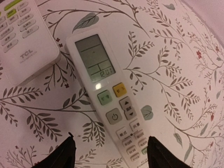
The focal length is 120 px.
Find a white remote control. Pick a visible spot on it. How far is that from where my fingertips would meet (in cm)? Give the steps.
Where the fingertips would meet: at (111, 142), depth ≈ 9.4 cm
White remote control: at (105, 94), depth ≈ 11.6 cm
Forward = object depth - fingertip depth = 11.6 - 9.4 = 2.2 cm
Right of the fingertips ≈ -0.6 cm
Down from the fingertips ≈ -4.0 cm
Straight-line distance = √(forward² + right² + down²) = √(2.2² + (-0.6)² + (-4.0)²) = 4.6 cm
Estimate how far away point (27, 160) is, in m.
0.09
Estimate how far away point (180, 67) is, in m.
0.14
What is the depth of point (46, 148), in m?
0.10
